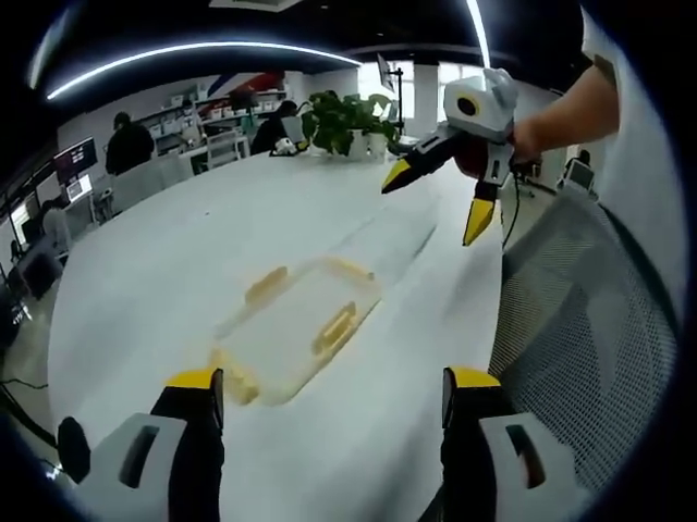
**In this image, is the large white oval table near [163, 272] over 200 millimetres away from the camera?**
Yep

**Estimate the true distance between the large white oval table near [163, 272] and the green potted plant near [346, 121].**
697 millimetres

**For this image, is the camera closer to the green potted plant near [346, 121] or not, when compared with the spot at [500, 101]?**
Nope

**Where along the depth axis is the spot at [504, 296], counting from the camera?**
287 millimetres

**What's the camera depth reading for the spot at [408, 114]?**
4272 millimetres

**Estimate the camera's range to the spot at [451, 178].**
667 millimetres

